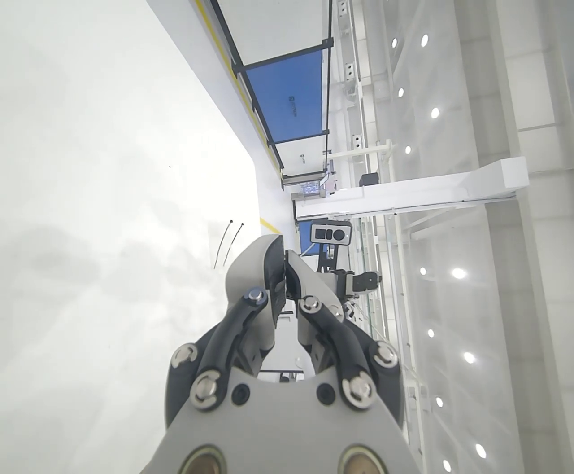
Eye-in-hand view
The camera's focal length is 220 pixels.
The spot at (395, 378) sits 6.5 centimeters from the camera.
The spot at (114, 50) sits 21.5 centimeters from the camera.
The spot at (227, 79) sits 158.9 centimeters from the camera.
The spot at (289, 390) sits 6.3 centimeters from the camera.
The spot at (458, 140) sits 282.1 centimeters from the camera.
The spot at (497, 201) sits 239.0 centimeters from the camera.
